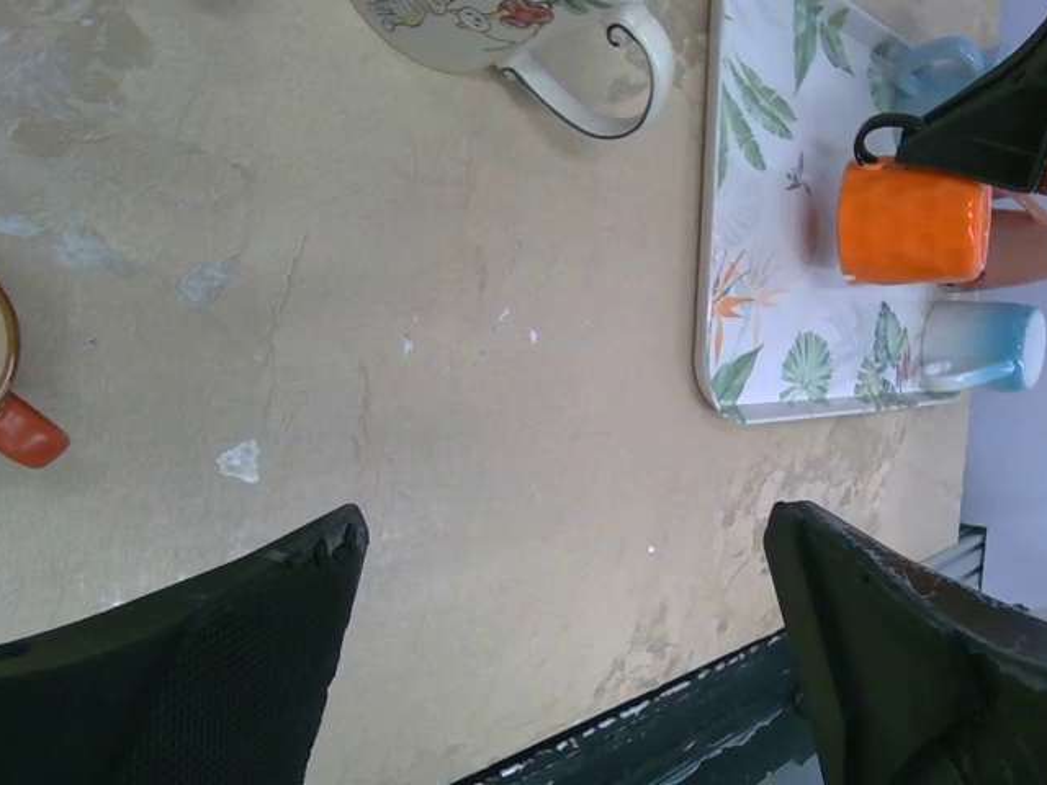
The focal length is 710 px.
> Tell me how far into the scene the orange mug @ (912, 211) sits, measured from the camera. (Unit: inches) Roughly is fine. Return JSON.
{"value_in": 17}
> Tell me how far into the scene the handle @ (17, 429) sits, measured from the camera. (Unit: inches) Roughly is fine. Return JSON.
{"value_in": 7}
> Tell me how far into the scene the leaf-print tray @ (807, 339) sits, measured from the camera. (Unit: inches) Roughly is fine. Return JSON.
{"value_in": 21}
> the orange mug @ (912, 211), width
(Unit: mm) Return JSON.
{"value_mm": 91}
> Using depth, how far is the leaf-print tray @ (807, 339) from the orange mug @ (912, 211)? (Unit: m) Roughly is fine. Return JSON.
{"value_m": 0.13}
